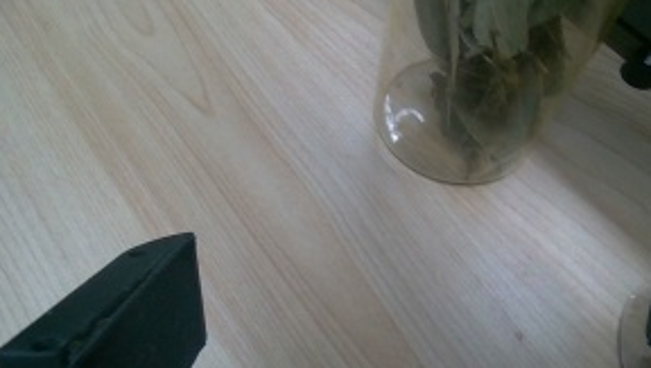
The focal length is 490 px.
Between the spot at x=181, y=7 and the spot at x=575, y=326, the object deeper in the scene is the spot at x=181, y=7.
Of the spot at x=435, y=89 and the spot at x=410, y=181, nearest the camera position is the spot at x=435, y=89.
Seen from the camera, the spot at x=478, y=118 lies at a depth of 14.8 cm.
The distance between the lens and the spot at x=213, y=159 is 18.5 cm.
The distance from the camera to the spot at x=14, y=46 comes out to 21.2 cm.
